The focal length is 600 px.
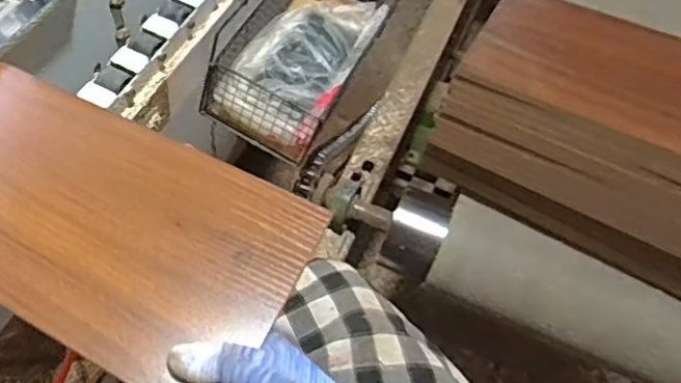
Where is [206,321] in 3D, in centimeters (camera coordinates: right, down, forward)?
(-8.5, 8.1, 36.6)

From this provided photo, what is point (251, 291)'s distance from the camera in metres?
0.382

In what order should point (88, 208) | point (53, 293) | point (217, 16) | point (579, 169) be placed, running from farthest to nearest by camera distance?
point (579, 169)
point (217, 16)
point (88, 208)
point (53, 293)

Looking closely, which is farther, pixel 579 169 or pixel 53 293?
pixel 579 169

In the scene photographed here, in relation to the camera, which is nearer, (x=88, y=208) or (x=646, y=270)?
(x=88, y=208)

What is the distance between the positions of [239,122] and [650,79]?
0.410 metres

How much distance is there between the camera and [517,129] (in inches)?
26.06

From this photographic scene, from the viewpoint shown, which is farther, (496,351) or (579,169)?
(496,351)

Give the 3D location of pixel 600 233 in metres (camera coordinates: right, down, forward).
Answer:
(0.262, 0.042, 0.710)

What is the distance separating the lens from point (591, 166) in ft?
2.161

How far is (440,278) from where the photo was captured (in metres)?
0.742

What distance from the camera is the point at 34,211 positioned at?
385 millimetres

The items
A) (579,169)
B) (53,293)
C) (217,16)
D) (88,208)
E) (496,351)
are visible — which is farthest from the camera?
(496,351)

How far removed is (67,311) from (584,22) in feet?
1.958

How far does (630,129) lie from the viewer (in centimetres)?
61.9

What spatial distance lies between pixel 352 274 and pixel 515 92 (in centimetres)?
23.9

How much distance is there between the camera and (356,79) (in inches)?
74.33

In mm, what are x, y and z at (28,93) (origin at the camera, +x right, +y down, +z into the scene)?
(-250, -78, 437)

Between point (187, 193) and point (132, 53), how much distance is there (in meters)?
0.167

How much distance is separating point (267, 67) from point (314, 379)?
42.9 centimetres

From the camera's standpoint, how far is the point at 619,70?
661 mm

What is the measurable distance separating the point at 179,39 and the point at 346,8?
32.0 cm

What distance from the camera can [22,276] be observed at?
35.5cm
